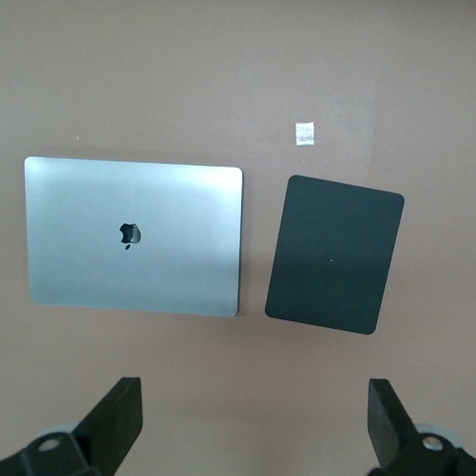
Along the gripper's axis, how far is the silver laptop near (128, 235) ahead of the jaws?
37.0 centimeters.

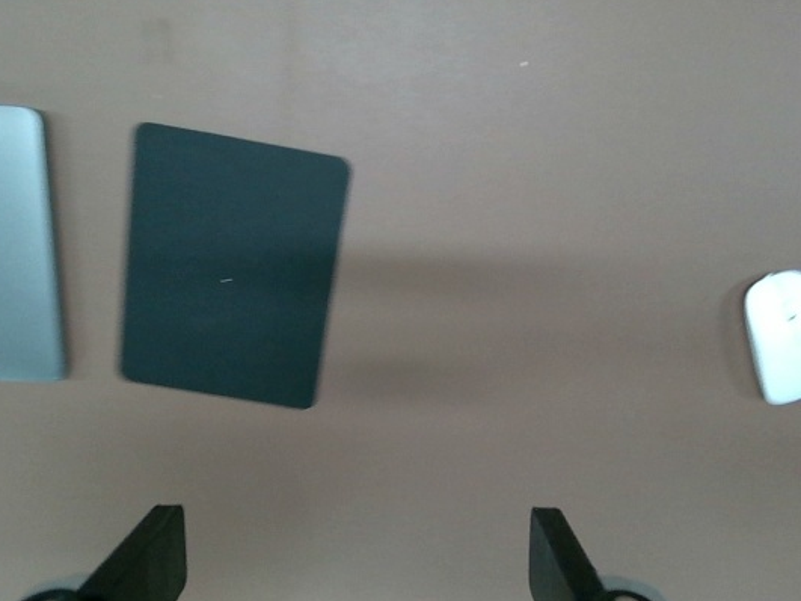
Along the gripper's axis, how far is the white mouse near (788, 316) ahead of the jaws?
29.9 centimeters.

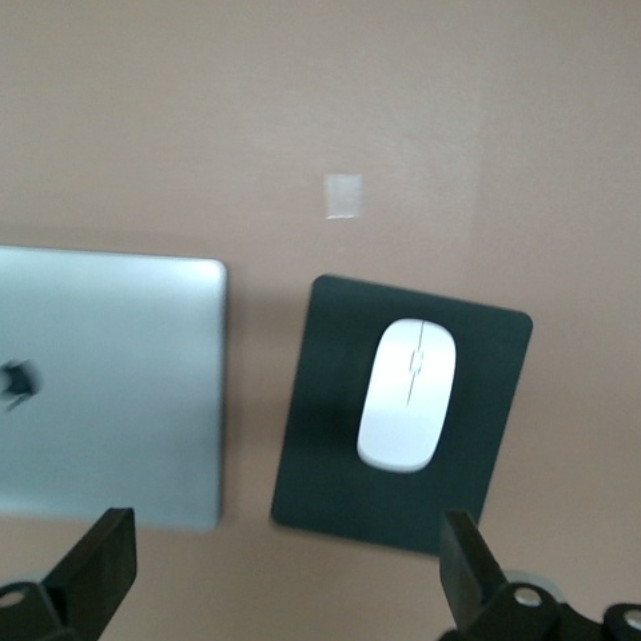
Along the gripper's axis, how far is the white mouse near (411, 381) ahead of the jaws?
21.2 centimeters.

